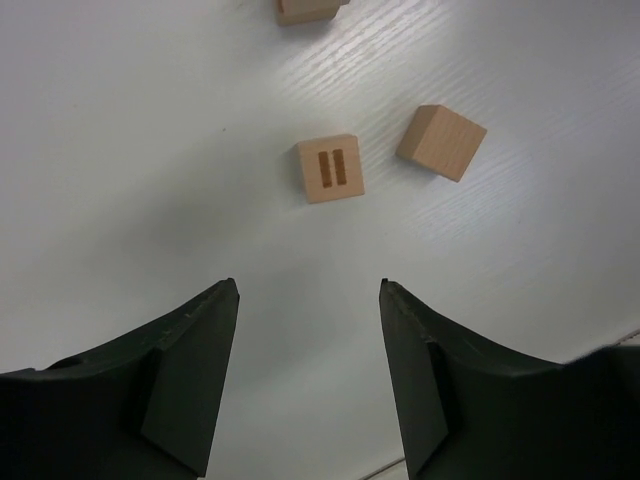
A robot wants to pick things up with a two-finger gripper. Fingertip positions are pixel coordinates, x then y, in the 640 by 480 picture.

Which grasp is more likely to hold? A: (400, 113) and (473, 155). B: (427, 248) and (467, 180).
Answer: A

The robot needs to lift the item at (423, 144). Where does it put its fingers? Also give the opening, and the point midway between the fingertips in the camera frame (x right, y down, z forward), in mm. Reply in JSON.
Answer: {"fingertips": [[393, 120], [472, 162]], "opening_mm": 52, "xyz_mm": [61, -55, 216]}

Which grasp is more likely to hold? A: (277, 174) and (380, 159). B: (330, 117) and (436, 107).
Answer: A

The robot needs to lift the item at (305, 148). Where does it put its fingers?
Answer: [[281, 173], [375, 157]]

